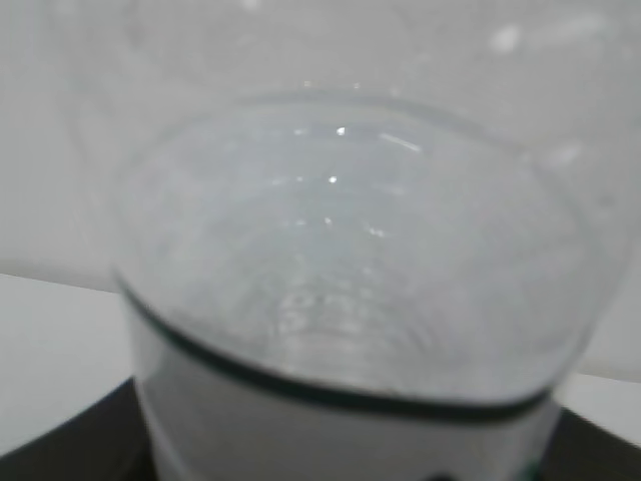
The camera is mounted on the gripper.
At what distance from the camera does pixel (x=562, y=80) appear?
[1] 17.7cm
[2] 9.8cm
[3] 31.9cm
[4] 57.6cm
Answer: 3
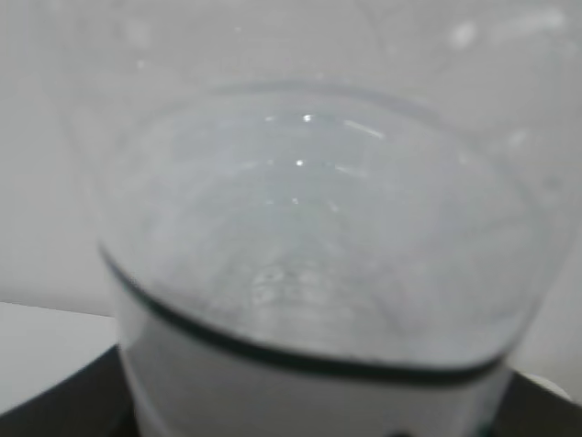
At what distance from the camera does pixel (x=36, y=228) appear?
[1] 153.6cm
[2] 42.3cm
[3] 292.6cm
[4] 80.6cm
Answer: 2
